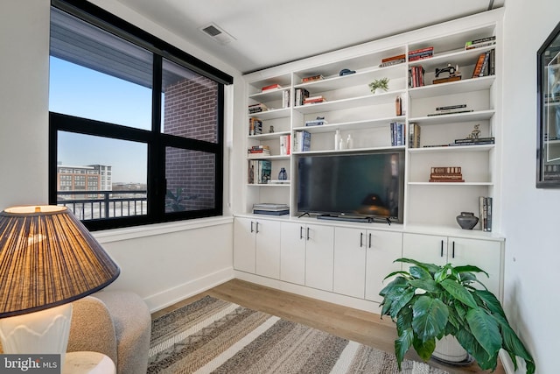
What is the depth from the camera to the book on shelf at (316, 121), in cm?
295.7
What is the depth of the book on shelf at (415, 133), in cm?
245.3
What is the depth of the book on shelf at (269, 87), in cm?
323.4
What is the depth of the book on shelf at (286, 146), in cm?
316.0
